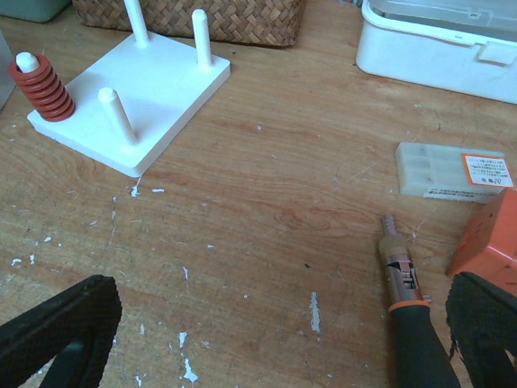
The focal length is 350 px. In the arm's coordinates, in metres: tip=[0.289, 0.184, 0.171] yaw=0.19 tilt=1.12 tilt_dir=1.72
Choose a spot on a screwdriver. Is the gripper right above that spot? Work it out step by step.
Screwdriver: pixel (421, 358)
Where the gripper would land: (265, 371)
Offset right in the picture ≈ 0.093 m
Offset up in the picture ≈ 0.005 m
Picture right, in the arm's axes = (cos(yaw), sin(yaw)) = (cos(0.19), sin(0.19)) = (0.982, 0.189)
Picture up, in the arm's axes = (-sin(yaw), cos(yaw)) = (-0.189, 0.982)
Move = offset right * picture right + offset up * picture up = 0.093 * (0.982, 0.189) + 0.005 * (-0.189, 0.982) = (0.090, 0.022) m
Target = tip + move = (0.289, 0.184) + (0.090, 0.022) = (0.379, 0.206) m
Length of the move = sqrt(0.090^2 + 0.022^2) = 0.093 m
Lined up (within 0.02 m)? 0.093 >= 0.02, so no
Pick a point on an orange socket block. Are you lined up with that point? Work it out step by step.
Orange socket block: pixel (515, 243)
Where the gripper would land: (265, 371)
Offset right in the picture ≈ 0.154 m
Offset up in the picture ≈ 0.066 m
Picture right, in the arm's axes = (cos(yaw), sin(yaw)) = (cos(0.19), sin(0.19)) = (0.982, 0.189)
Picture up, in the arm's axes = (-sin(yaw), cos(yaw)) = (-0.189, 0.982)
Move = offset right * picture right + offset up * picture up = 0.154 * (0.982, 0.189) + 0.066 * (-0.189, 0.982) = (0.139, 0.094) m
Target = tip + move = (0.289, 0.184) + (0.139, 0.094) = (0.428, 0.278) m
Length of the move = sqrt(0.139^2 + 0.094^2) = 0.168 m
Lined up (within 0.02 m)? 0.168 >= 0.02, so no
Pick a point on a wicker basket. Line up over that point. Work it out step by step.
Wicker basket: pixel (251, 6)
Where the gripper would land: (265, 371)
Offset right in the picture ≈ -0.028 m
Offset up in the picture ≈ 0.320 m
Picture right, in the arm's axes = (cos(yaw), sin(yaw)) = (cos(0.19), sin(0.19)) = (0.982, 0.189)
Picture up, in the arm's axes = (-sin(yaw), cos(yaw)) = (-0.189, 0.982)
Move = offset right * picture right + offset up * picture up = -0.028 * (0.982, 0.189) + 0.320 * (-0.189, 0.982) = (-0.088, 0.309) m
Target = tip + move = (0.289, 0.184) + (-0.088, 0.309) = (0.201, 0.493) m
Length of the move = sqrt((-0.088)^2 + 0.309^2) = 0.321 m
Lined up before the move (within 0.02 m)? 0.321 >= 0.02, so no
